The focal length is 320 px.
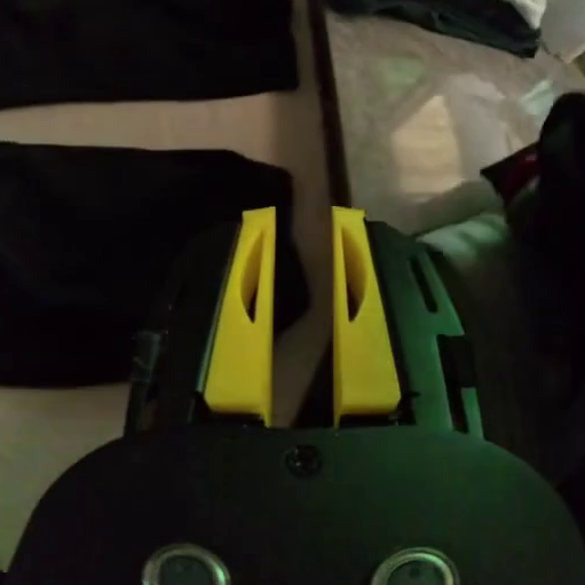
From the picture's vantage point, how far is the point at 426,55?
11.41 inches

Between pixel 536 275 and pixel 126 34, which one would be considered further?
pixel 126 34

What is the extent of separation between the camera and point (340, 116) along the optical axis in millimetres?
261

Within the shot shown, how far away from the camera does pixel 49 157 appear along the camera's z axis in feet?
0.827

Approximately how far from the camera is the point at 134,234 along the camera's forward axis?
10.68 inches

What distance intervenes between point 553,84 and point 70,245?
0.751m

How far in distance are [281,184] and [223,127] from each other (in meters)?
0.086

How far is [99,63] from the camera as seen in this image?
0.256 meters

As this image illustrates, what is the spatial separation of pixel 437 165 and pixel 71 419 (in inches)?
17.55

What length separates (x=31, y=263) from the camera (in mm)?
249

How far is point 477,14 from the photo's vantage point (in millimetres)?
272

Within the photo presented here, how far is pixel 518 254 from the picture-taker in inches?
5.74

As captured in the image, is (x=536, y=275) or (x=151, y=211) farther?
(x=151, y=211)

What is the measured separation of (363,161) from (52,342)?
335 millimetres

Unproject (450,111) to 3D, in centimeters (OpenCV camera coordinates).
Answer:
(18.1, -19.5, 29.4)

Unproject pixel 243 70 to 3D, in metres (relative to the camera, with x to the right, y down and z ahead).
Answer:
(-0.057, -0.240, 0.292)

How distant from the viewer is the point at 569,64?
0.396 m

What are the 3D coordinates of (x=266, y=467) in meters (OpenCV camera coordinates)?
(-0.005, 0.030, 0.053)

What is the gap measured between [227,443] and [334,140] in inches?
11.37

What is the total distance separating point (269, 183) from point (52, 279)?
9.11 inches

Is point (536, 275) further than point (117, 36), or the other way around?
point (117, 36)
